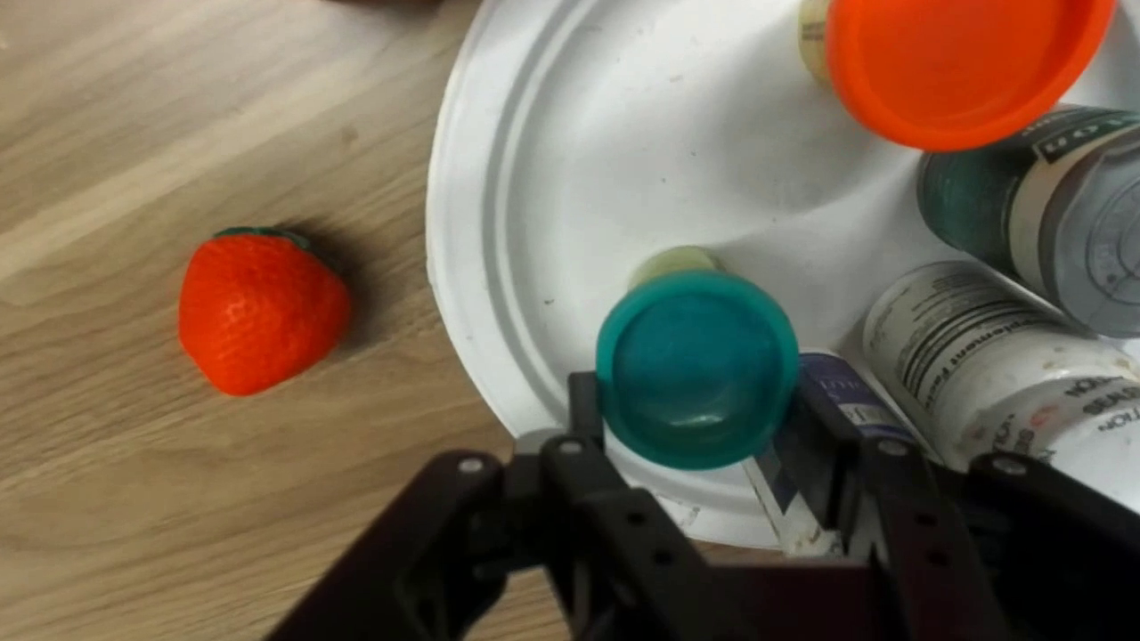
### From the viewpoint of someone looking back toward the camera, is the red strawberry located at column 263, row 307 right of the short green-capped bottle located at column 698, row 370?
Yes.

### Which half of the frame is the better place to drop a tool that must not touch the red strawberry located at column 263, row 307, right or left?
Right.

